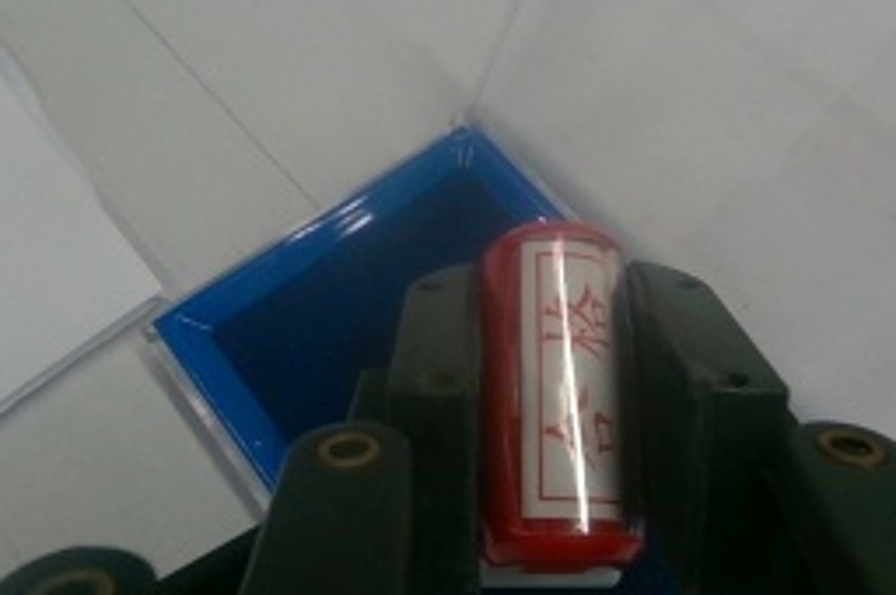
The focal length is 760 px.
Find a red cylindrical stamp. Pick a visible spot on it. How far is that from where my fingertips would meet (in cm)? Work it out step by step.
Where the fingertips would meet: pixel (545, 330), depth ~ 11.2 cm
Red cylindrical stamp: pixel (561, 523), depth ~ 8.6 cm
Forward = object depth - fingertip depth = 8.6 - 11.2 = -2.6 cm
Right of the fingertips ~ 0.0 cm
Down from the fingertips ~ 2.0 cm
Straight-line distance = sqrt(forward**2 + right**2 + down**2) = sqrt((-2.6)**2 + 0.0**2 + 2.0**2) = 3.3 cm
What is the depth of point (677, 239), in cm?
18.7
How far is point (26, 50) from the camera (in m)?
0.201
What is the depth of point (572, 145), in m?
0.197
